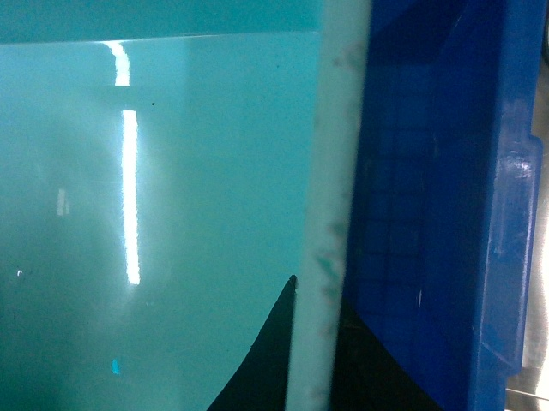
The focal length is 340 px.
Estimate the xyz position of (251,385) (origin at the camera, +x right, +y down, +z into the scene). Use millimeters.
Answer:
(-5, 32, 64)

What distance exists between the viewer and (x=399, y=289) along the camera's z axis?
343mm

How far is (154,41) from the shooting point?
152mm

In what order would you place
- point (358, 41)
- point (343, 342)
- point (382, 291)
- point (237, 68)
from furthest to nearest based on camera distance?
point (382, 291), point (237, 68), point (343, 342), point (358, 41)

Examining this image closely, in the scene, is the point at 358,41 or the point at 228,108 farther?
the point at 228,108

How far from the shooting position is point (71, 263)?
0.165 m

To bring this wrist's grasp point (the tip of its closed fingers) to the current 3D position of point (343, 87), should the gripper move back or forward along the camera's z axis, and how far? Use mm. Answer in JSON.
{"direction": "back", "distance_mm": 46}

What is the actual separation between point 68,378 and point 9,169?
10.9 centimetres

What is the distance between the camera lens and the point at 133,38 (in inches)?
6.07

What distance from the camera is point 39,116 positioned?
0.166 m

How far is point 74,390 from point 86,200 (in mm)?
98

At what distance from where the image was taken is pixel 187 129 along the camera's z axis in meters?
0.150

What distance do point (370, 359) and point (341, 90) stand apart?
53 millimetres

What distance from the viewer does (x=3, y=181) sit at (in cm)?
17.2

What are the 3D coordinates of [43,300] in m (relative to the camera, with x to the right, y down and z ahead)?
(-0.120, 0.044, 0.173)

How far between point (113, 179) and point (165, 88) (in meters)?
0.047

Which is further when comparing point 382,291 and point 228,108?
point 382,291

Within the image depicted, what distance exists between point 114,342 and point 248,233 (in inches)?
3.38

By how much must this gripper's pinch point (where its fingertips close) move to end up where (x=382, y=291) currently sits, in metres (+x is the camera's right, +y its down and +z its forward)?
(0.089, 0.054, 0.232)

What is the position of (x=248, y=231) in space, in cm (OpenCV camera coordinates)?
(-1.5, 0.9, 15.4)

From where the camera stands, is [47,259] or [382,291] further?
[382,291]

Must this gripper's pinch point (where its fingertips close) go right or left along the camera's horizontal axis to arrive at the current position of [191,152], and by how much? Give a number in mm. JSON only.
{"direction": "left", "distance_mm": 48}

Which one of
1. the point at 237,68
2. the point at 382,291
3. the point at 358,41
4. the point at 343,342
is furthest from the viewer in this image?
the point at 382,291

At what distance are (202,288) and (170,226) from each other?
32 millimetres

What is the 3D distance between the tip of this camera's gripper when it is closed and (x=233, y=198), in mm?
67

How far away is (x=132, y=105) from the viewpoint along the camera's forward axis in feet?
0.503

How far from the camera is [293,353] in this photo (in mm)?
67
